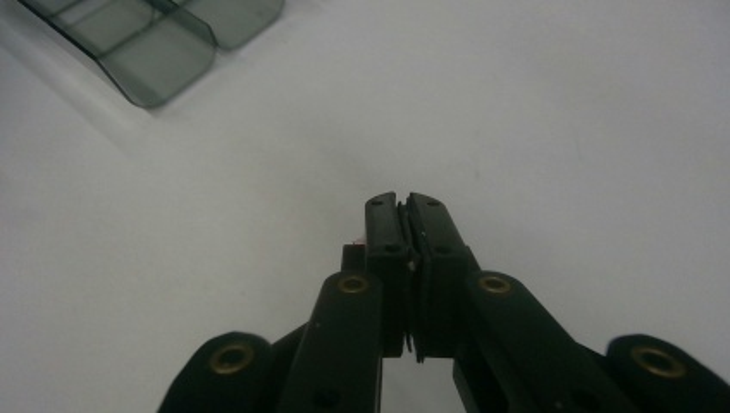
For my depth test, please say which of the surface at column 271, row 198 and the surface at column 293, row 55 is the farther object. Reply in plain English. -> Comparing the surface at column 271, row 198 with the surface at column 293, row 55, the object at greater depth is the surface at column 293, row 55.
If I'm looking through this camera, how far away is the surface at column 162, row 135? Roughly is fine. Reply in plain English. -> From where the picture was taken, the surface at column 162, row 135 is about 21 centimetres away.
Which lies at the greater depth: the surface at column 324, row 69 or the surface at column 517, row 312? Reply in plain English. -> Of the surface at column 324, row 69 and the surface at column 517, row 312, the one sitting further away is the surface at column 324, row 69.
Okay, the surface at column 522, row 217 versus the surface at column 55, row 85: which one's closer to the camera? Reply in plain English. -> Looking at the surface at column 522, row 217 and the surface at column 55, row 85, the camera sits closer to the surface at column 522, row 217.
